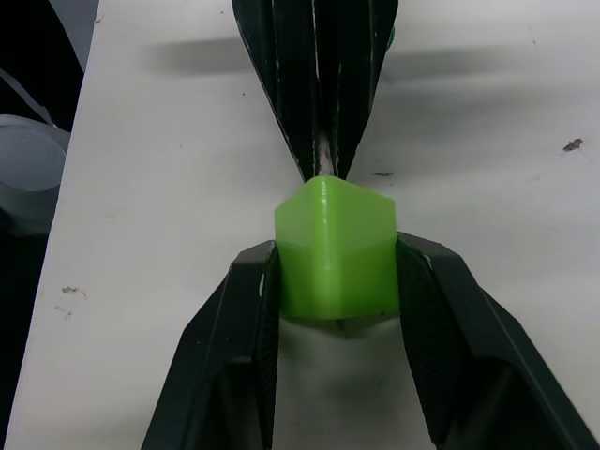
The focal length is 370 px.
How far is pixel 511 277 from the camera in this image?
10.0 centimetres

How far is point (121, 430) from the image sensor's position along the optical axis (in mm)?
87

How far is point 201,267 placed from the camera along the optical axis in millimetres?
103

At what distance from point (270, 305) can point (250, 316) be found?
0.010 meters

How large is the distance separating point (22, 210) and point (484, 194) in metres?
0.311

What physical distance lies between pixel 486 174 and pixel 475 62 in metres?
0.047

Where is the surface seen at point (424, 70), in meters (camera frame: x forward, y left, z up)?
(0.130, -0.044, 0.053)

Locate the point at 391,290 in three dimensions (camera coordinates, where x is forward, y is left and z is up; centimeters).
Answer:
(8.6, -2.1, -1.6)

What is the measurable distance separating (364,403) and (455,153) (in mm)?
78

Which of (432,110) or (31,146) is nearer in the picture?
(432,110)

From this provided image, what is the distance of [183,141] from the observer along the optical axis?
121mm

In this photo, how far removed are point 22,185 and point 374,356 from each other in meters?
0.291

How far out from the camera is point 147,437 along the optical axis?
0.167 feet

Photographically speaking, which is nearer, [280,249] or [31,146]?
[280,249]

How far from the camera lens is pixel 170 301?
0.326 ft

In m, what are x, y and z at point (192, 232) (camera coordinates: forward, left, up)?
(0.107, 0.031, -0.003)

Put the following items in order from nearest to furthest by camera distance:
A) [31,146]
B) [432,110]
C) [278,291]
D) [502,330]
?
[502,330] < [278,291] < [432,110] < [31,146]

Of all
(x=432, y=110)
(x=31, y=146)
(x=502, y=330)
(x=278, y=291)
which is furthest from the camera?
(x=31, y=146)

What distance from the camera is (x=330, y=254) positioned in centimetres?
7.7

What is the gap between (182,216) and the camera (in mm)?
110

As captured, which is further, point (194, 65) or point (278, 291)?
point (194, 65)

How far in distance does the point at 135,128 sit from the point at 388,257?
93 millimetres

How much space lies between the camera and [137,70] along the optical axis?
13.5 centimetres
